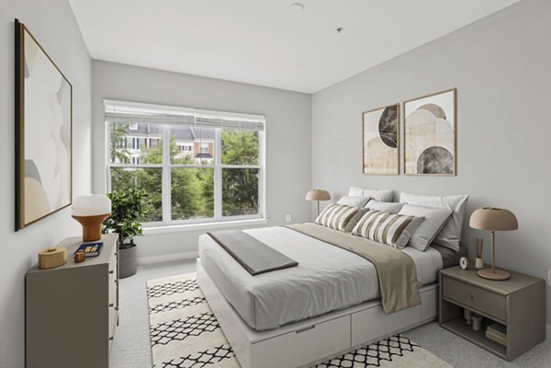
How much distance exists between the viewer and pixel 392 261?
2.39m

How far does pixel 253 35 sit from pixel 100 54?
6.54ft

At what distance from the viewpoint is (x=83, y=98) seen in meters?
3.18

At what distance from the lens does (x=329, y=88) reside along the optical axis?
482cm

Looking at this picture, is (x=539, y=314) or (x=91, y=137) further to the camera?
(x=91, y=137)

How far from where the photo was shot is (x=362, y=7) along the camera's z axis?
2561 mm

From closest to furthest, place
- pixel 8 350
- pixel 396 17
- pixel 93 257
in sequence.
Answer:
pixel 8 350 → pixel 93 257 → pixel 396 17

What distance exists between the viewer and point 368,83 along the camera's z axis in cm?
404

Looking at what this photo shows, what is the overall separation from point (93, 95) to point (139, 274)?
2.37 m

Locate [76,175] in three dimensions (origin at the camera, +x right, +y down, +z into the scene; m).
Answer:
(-1.94, -0.09, 2.85)

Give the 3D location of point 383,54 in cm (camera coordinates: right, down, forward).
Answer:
(131, -157, 354)

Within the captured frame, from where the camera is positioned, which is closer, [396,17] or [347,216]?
[396,17]

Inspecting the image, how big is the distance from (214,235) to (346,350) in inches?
66.6

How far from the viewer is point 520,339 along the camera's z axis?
212cm

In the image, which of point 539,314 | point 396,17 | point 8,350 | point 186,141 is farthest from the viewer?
point 186,141

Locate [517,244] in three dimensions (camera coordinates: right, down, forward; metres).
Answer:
(2.10, 0.52, 2.53)

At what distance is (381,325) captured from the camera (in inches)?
90.4

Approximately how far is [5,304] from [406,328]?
2.68 m

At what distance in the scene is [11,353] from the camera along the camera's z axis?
4.58 feet

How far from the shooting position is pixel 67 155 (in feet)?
7.73

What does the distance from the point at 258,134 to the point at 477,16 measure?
10.6 feet

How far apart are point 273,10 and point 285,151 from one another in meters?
2.68

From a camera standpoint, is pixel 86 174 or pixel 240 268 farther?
pixel 86 174
